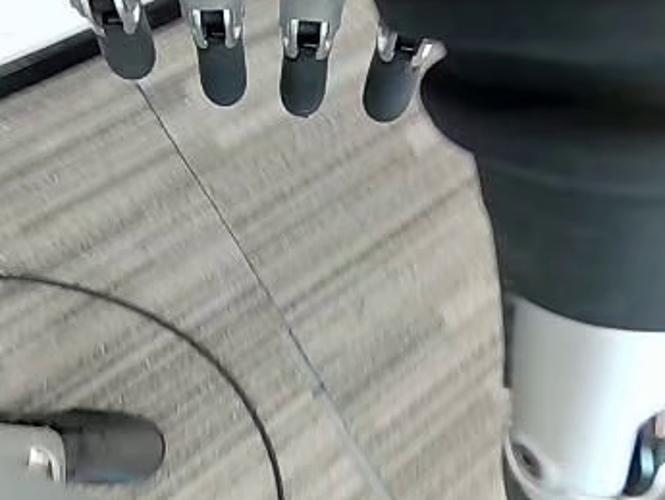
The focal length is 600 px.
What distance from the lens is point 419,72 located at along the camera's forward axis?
15.0cm

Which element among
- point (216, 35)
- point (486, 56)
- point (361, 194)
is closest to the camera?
point (486, 56)

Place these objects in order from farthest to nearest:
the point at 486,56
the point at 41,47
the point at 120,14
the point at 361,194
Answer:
the point at 361,194 > the point at 41,47 > the point at 120,14 > the point at 486,56

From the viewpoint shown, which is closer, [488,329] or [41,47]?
[41,47]

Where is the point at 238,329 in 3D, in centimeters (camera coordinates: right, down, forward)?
(-10.0, 8.3, 62.2)

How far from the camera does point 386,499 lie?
2.164 feet

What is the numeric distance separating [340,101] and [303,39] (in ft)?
1.85

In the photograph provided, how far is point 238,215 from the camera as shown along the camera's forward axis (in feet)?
2.11

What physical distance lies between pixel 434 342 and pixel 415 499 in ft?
0.57

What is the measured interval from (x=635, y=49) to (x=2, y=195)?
23.68 inches

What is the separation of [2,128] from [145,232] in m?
0.17

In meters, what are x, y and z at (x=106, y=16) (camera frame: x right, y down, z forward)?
(-0.054, -0.055, 0.138)

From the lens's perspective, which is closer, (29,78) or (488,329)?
(29,78)

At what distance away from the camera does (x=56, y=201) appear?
56.5 cm

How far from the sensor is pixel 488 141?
0.07 m

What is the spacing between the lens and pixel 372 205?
716 millimetres

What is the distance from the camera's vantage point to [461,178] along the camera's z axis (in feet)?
2.55

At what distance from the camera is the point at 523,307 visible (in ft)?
0.26

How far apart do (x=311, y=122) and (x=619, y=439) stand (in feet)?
2.13

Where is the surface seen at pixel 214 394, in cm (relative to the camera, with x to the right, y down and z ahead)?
(-12.1, 14.7, 60.0)

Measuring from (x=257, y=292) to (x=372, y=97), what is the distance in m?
0.49

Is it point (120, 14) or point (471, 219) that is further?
point (471, 219)

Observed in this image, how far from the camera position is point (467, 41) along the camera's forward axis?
62 mm
